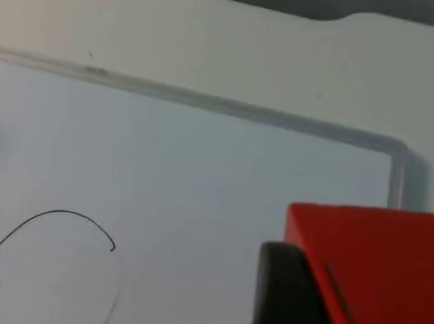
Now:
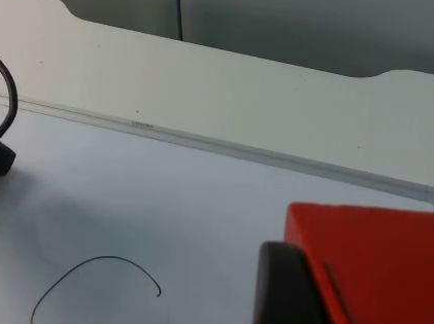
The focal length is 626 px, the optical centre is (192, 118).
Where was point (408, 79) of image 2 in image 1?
[373, 24]
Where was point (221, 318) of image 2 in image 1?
[176, 273]
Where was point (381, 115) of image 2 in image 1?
[344, 62]
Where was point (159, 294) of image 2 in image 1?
[113, 249]
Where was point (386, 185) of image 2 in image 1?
[346, 135]
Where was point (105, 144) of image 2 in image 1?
[56, 90]
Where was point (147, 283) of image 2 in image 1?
[101, 238]
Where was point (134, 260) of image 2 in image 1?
[87, 214]
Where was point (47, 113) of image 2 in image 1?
out of view
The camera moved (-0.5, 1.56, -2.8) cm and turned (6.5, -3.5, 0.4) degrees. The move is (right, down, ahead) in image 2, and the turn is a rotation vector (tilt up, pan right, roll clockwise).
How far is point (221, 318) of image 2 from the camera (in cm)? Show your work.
Same point in image 1: (176, 273)
Lens distortion: small
Without the rotation = (176, 273) rotated by (-6.5, 3.5, -0.4) degrees = (216, 351)
Parallax in y = 351 - 318 = 33 px
Pixels from centre = 351 - 118 = 233 px
Depth = (focal length * move down - pixels from centre * move ahead) / parallax = (626 * 1.56 - 233 * (-2.8)) / 33 = (976.56 - (-652.4)) / 33 = 1628.96 / 33 = 49.4 cm
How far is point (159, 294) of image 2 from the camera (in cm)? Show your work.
Same point in image 1: (113, 249)
Lens distortion: small
Without the rotation = (113, 249) rotated by (-6.5, 3.5, -0.4) degrees = (151, 325)
Parallax in y = 325 - 294 = 31 px
Pixels from centre = 325 - 118 = 207 px
Depth = (focal length * move down - pixels from centre * move ahead) / parallax = (626 * 1.56 - 207 * (-2.8)) / 31 = (976.56 - (-579.6)) / 31 = 1556.16 / 31 = 50.2 cm
